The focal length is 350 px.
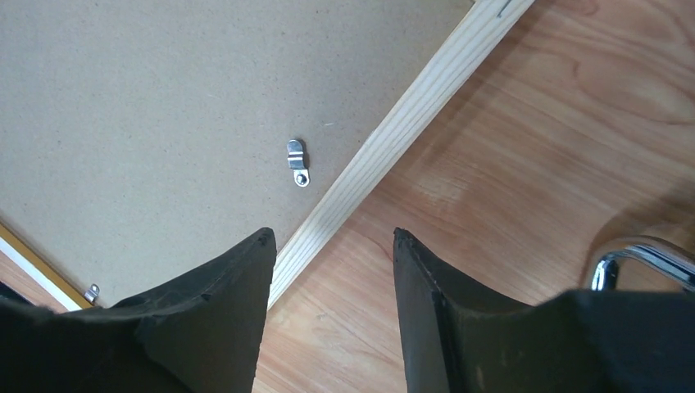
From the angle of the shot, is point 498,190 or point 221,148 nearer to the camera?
point 498,190

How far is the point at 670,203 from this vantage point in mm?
131

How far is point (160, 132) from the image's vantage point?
19.9 cm

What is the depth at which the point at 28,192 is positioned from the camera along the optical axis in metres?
0.26

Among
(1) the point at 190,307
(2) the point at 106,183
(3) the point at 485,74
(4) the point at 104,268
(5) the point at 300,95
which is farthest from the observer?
(4) the point at 104,268

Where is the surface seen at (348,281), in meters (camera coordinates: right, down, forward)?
(0.003, 0.048, 0.194)

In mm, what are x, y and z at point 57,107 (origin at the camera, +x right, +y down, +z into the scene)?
(-181, -55, 220)

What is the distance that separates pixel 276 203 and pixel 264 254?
62 millimetres

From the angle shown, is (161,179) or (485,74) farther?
(161,179)

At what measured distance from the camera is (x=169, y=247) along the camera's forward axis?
9.12 inches

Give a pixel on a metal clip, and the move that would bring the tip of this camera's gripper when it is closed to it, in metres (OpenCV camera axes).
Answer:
(297, 160), offset (-0.017, -0.034, 0.023)

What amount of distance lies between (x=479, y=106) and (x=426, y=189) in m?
0.04

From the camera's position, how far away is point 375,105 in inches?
6.06

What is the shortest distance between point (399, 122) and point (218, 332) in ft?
0.33

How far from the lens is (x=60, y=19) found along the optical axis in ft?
0.64

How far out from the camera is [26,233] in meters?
0.29

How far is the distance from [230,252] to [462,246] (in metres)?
0.11

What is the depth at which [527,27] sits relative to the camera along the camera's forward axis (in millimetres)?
126

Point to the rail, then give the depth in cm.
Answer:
(411,115), 13.9 cm
